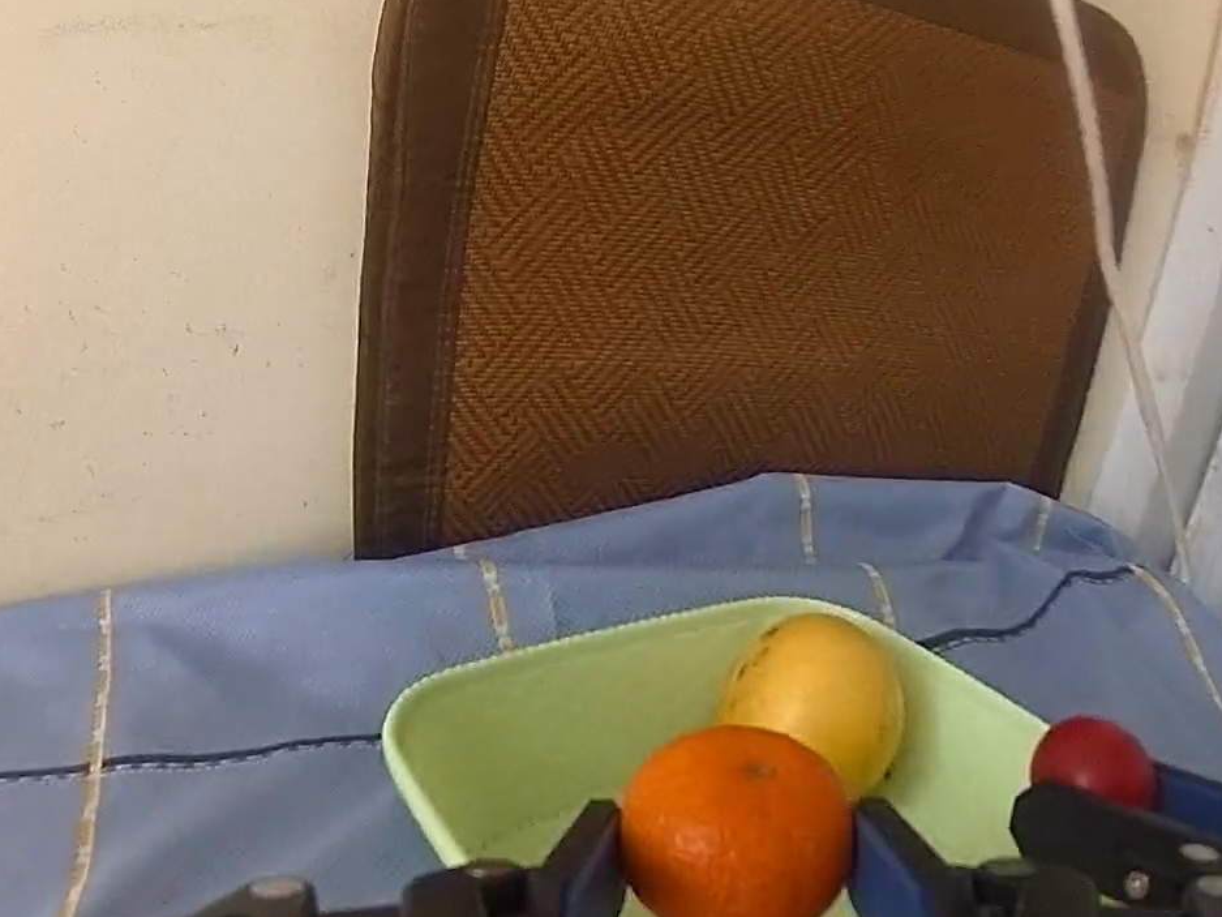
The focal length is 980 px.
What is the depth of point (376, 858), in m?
0.25
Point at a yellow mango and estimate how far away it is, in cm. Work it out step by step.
Pixel: (832, 698)
Opposite edges: (748, 650), (903, 742)
Span in the image = √((903 − 748)² + (742 − 650)²) = 180 px
True span ≈ 5.3 cm
Distance from the camera = focal length × true span / span in the image = 980 × 5.3 / 180 = 28.9 cm
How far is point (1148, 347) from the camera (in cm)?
52.8
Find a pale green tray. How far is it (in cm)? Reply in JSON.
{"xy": [464, 744], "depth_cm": 25.9}
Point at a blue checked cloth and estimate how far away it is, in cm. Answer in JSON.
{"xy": [73, 744], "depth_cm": 26.6}
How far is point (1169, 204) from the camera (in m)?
0.49
